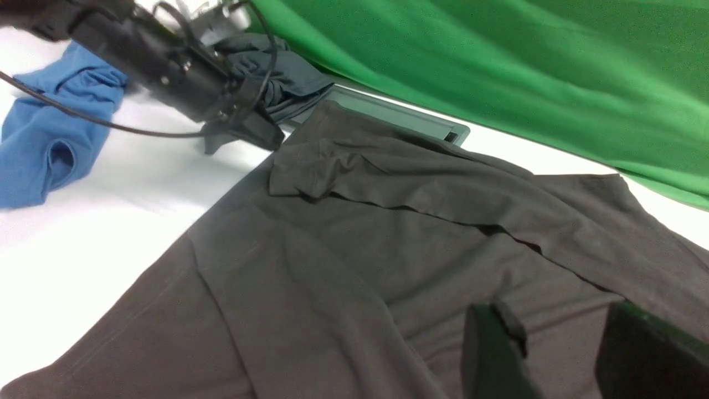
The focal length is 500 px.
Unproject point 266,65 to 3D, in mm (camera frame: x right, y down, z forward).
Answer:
(-113, -183, 649)

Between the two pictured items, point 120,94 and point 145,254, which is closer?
point 145,254

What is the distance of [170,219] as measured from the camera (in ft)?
1.692

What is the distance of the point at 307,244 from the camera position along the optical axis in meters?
0.483

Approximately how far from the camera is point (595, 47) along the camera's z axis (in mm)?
536

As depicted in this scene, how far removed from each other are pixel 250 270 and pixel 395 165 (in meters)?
0.200

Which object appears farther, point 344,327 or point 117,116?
point 117,116

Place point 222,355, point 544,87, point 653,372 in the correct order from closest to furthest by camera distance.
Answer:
point 653,372 < point 222,355 < point 544,87

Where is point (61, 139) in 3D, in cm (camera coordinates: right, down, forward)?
(-31.1, -7.2, 53.6)

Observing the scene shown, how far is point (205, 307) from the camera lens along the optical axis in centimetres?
44.7

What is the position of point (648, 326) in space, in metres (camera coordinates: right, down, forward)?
(0.061, 0.025, 0.104)

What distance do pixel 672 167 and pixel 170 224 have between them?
54.5cm

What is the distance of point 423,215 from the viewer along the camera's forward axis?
0.516 metres

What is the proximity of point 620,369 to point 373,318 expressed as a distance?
0.333 metres

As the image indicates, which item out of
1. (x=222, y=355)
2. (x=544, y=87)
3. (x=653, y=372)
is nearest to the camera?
(x=653, y=372)

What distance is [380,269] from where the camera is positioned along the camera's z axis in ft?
1.549

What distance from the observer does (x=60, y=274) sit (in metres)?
0.479

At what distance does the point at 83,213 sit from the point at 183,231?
0.369ft

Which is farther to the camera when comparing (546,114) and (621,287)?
(546,114)

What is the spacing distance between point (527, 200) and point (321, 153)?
22.8 cm

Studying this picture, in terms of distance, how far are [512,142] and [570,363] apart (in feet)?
0.989

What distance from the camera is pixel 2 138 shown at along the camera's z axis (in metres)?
0.537

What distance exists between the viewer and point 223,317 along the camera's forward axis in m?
0.440
